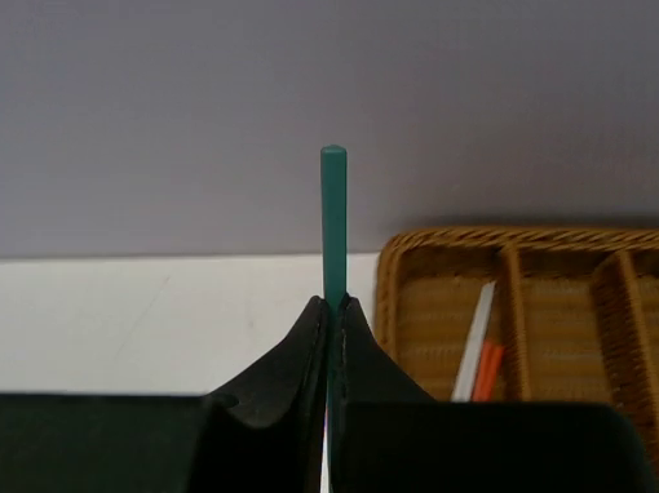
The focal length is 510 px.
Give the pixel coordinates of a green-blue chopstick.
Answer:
[332,214]

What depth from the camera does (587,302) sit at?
41.2cm

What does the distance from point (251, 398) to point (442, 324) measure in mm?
355

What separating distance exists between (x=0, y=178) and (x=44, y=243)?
0.100 m

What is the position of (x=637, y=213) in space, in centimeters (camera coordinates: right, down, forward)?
(25.7, -2.8, 40.6)

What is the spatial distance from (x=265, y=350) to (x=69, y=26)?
0.883ft

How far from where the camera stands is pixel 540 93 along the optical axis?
0.964 ft

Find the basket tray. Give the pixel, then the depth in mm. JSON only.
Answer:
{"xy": [564, 244], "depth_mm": 391}

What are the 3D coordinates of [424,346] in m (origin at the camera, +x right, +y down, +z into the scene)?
(0.078, 0.081, 0.407)

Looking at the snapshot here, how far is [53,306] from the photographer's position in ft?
1.523

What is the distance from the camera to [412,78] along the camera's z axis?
0.943 ft

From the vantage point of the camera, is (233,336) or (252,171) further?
(233,336)

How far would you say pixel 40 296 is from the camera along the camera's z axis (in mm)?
471

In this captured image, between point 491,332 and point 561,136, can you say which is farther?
point 491,332

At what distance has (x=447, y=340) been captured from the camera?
16.06 inches

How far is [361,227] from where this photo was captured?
438 mm

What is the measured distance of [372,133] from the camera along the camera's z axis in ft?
1.088

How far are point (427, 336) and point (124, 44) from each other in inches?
11.61

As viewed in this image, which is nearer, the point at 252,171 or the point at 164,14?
the point at 164,14
